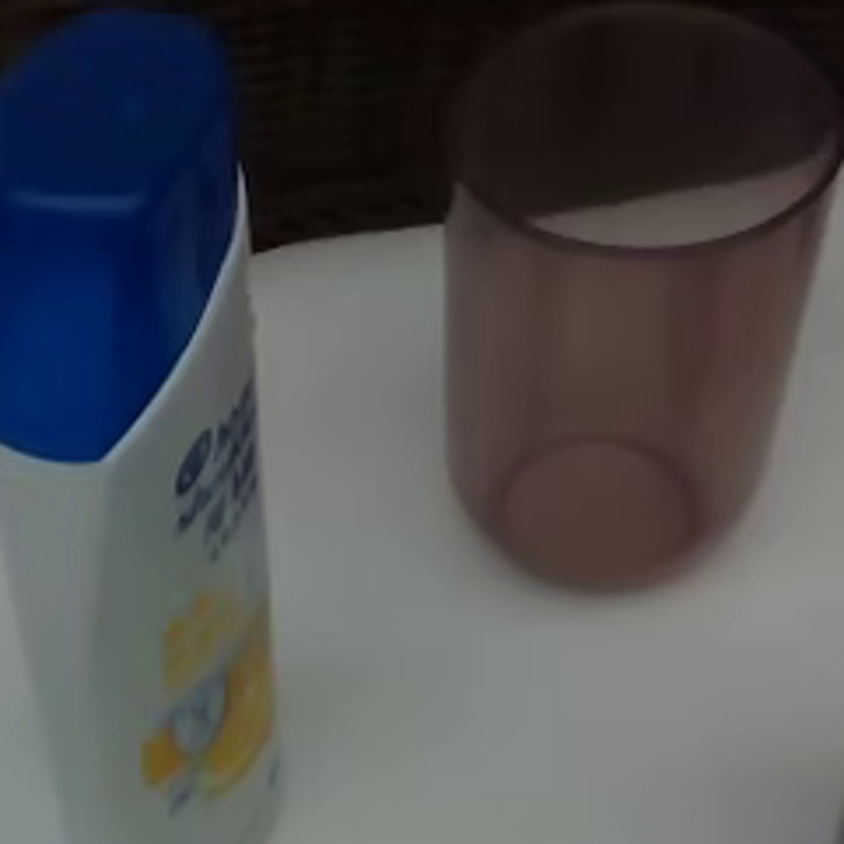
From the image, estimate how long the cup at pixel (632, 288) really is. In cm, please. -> Looks like 11.5 cm.
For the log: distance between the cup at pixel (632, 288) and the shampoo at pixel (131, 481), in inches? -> It comes to 4.4 in.
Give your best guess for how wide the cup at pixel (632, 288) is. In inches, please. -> It measures about 2.6 in.
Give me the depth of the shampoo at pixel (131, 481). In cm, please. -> Roughly 31.1 cm.
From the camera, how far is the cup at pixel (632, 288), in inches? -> The depth is 14.6 in.
